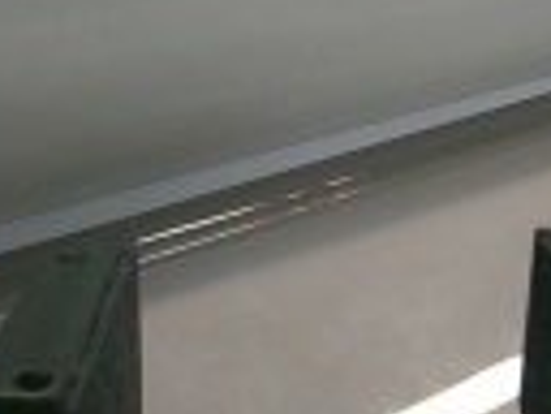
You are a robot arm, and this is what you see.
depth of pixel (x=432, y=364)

roughly 0.170 meters

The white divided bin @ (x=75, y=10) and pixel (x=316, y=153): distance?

roughly 0.074 meters

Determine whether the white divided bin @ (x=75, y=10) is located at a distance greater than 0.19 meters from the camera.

nope

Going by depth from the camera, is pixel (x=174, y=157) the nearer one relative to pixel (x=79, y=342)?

nope

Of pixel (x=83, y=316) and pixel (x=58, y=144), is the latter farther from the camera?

yep

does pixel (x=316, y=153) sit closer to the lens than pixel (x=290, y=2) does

nope

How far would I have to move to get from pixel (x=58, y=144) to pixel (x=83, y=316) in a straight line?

roughly 0.076 meters

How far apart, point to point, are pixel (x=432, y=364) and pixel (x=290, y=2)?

roughly 0.069 meters

